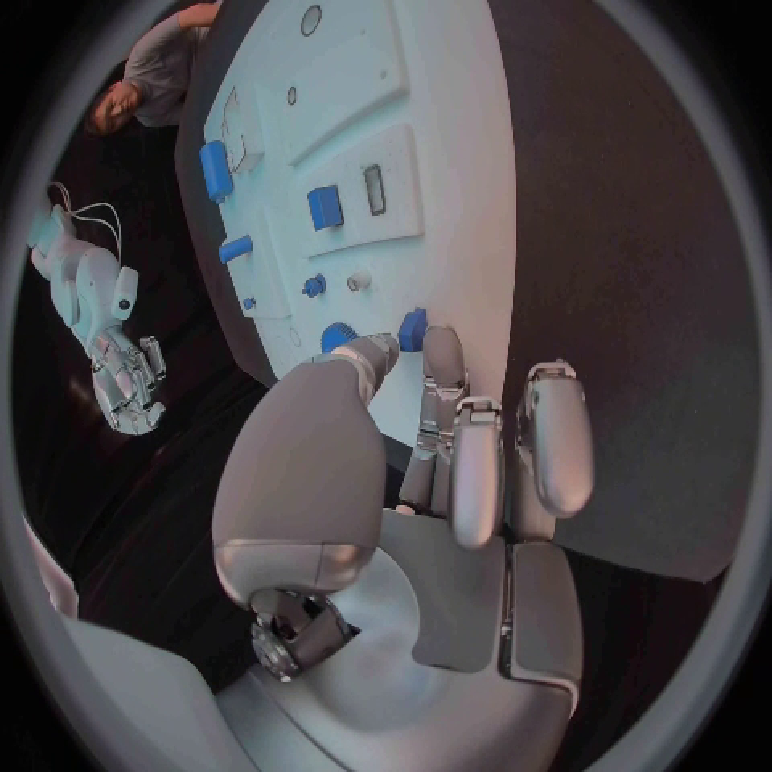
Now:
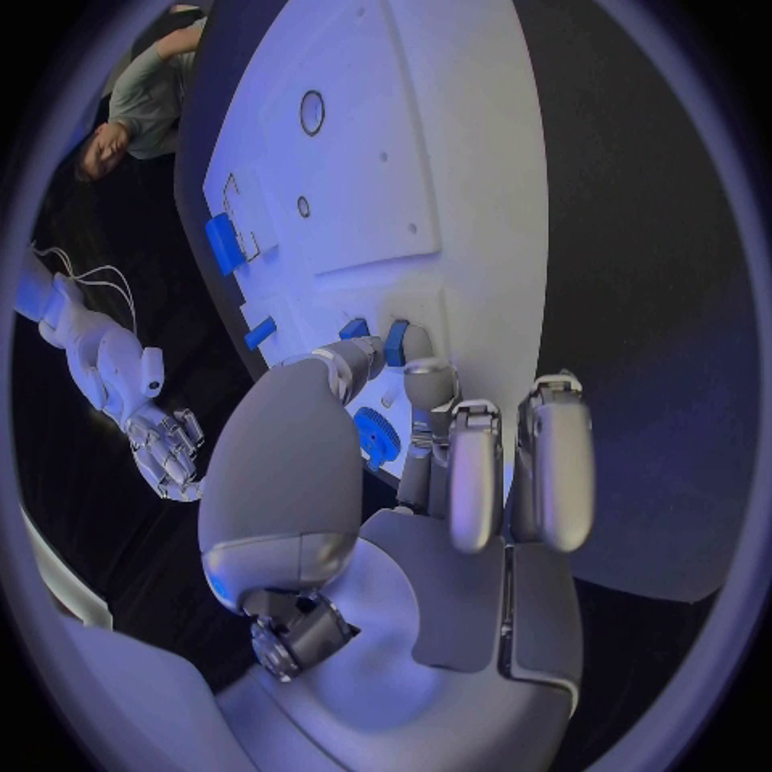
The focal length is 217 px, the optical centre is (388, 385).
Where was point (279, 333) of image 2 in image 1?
[254, 252]
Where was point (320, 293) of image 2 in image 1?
[297, 185]
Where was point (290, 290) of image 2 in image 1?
[269, 199]
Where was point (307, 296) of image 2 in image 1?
[285, 197]
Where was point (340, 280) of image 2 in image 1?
[317, 162]
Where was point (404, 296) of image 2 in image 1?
[375, 144]
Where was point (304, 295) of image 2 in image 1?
[282, 197]
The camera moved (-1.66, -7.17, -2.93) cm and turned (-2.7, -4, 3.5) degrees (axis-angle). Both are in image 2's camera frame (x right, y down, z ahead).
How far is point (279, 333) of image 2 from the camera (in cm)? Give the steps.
In image 1: (254, 252)
Lens distortion: too large to triangulate
Depth ≈ 24.0 cm
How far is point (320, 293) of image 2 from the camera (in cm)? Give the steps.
In image 1: (297, 185)
Lens distortion: too large to triangulate
Depth ≈ 16.7 cm
